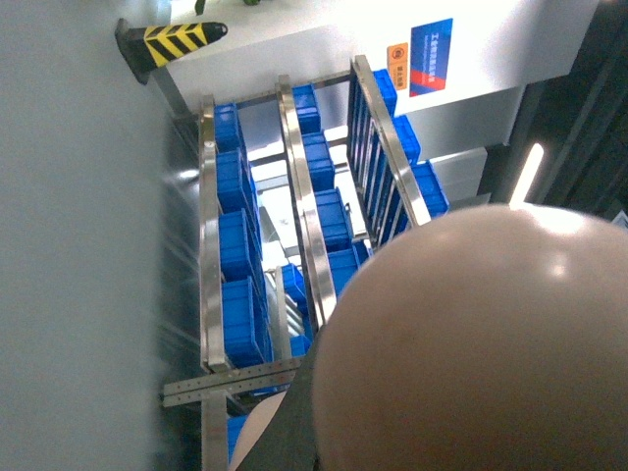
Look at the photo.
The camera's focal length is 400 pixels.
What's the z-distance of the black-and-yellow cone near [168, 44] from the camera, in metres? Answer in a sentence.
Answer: The distance from the camera to the black-and-yellow cone near [168, 44] is 2.484 metres.
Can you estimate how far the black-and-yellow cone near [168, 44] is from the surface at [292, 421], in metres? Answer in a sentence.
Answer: The vector from the surface at [292, 421] to the black-and-yellow cone near [168, 44] has a length of 2.906 metres.
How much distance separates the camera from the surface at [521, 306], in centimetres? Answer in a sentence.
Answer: The surface at [521, 306] sits 6.1 centimetres from the camera.
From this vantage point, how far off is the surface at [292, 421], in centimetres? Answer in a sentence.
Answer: The camera sees the surface at [292, 421] at a depth of 8.1 centimetres.
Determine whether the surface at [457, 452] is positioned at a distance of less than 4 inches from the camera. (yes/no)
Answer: yes
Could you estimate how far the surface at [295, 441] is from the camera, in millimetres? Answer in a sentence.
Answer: The surface at [295, 441] lies at roughly 77 millimetres from the camera.
